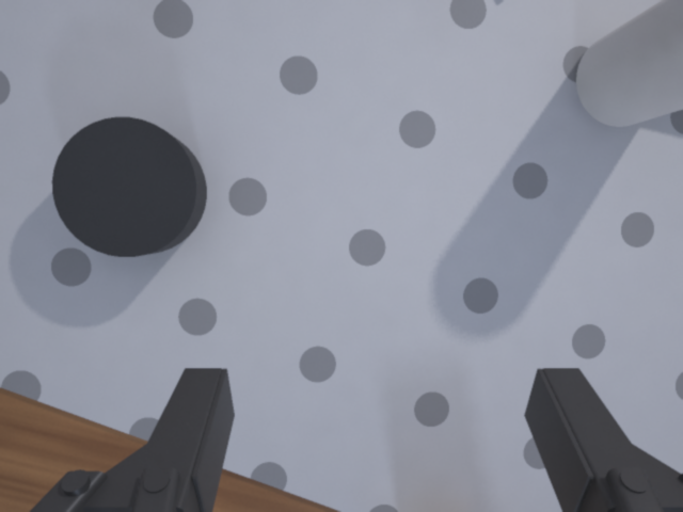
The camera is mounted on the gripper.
<question>Next: the spot at pixel (383, 348) or the cap at (128, 188), which is closer to the camera?</question>
<answer>The cap at (128, 188).</answer>
<question>Depth of the cylinder at (635, 68) from the viewer?</question>
<answer>153 mm.</answer>
<question>Tell me the distance from the camera to the spot at pixel (244, 110).</question>
<answer>176 mm.</answer>
<question>What depth does the camera see the spot at pixel (622, 74) at?</question>
<answer>159 mm.</answer>
<question>Depth to the spot at pixel (478, 242), please.</question>
<answer>186 mm.</answer>
